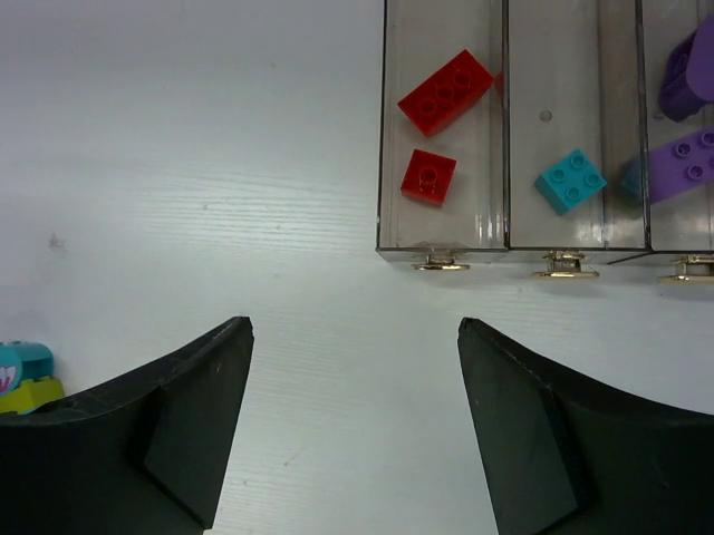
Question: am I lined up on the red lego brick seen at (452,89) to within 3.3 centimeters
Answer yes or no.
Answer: no

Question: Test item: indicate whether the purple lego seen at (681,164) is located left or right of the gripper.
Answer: right

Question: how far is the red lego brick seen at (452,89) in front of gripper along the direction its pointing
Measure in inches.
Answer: roughly 9 inches

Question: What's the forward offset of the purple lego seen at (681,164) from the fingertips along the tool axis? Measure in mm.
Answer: roughly 147 millimeters

